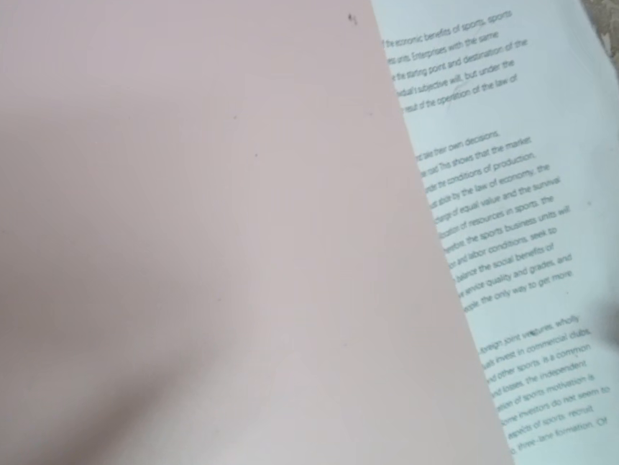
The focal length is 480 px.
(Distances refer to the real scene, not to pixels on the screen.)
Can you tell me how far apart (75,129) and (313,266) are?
0.279ft

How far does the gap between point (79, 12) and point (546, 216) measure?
0.247 metres

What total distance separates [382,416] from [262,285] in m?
0.067

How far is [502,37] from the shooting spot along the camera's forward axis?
279 mm

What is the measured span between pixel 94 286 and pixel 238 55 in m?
0.081

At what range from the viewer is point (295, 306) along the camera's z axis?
15.3 cm

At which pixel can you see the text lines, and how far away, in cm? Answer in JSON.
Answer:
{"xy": [483, 217], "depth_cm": 25.0}

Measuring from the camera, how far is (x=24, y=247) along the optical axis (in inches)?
3.67

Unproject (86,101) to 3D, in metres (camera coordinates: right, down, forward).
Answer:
(-0.054, -0.030, 0.109)

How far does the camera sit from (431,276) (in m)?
0.210

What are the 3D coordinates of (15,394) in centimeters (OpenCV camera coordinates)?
(-6.0, 3.2, 8.8)

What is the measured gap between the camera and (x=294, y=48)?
0.167 meters

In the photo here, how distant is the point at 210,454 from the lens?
0.407 ft

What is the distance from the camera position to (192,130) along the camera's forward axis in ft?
0.432

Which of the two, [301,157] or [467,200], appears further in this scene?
[467,200]

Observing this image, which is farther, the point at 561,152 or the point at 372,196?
the point at 561,152

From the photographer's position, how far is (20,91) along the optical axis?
9.7 centimetres
